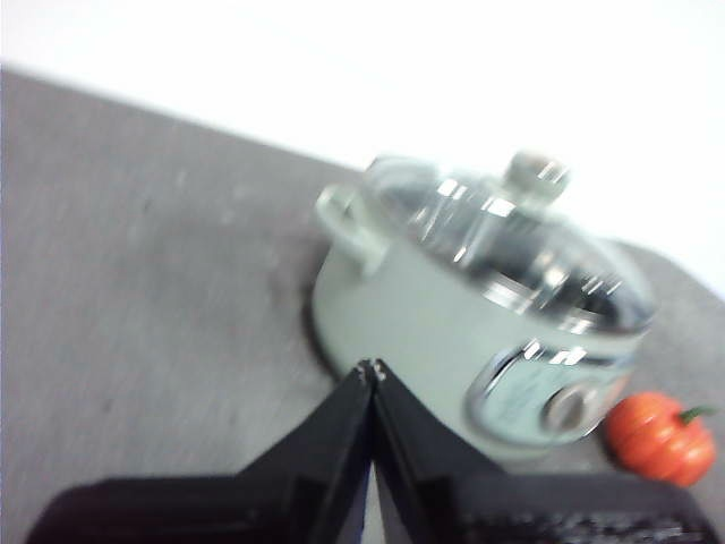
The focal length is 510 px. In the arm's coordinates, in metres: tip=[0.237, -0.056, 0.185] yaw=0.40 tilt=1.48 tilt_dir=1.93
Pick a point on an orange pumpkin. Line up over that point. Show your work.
Orange pumpkin: pixel (663, 442)
Where the gripper would land: below the image
Gap right in the image ≈ 0.302 m
Gap up in the image ≈ 0.205 m
Image right, in the arm's axes = (cos(yaw), sin(yaw)) = (cos(0.40), sin(0.40)) = (0.921, 0.389)
Image up, in the arm's axes = (-sin(yaw), cos(yaw)) = (-0.389, 0.921)
Move = gap right * image right + gap up * image up = 0.302 * (0.921, 0.389) + 0.205 * (-0.389, 0.921) = (0.198, 0.306) m
Goal = tip + move = (0.237, -0.056) + (0.198, 0.306) = (0.435, 0.250) m
Length of the move = sqrt(0.198^2 + 0.306^2) = 0.364 m
Lined up before the move (within 0.02 m)? 0.364 >= 0.02, so no
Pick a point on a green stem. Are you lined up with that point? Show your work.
Green stem: pixel (700, 410)
Where the gripper would land: below the image
Gap right in the image ≈ 0.339 m
Gap up in the image ≈ 0.232 m
Image right, in the arm's axes = (cos(yaw), sin(yaw)) = (cos(0.40), sin(0.40)) = (0.921, 0.389)
Image up, in the arm's axes = (-sin(yaw), cos(yaw)) = (-0.389, 0.921)
Move = gap right * image right + gap up * image up = 0.339 * (0.921, 0.389) + 0.232 * (-0.389, 0.921) = (0.222, 0.346) m
Goal = tip + move = (0.237, -0.056) + (0.222, 0.346) = (0.459, 0.290) m
Length of the move = sqrt(0.222^2 + 0.346^2) = 0.411 m
Lined up (within 0.02 m)? 0.411 >= 0.02, so no
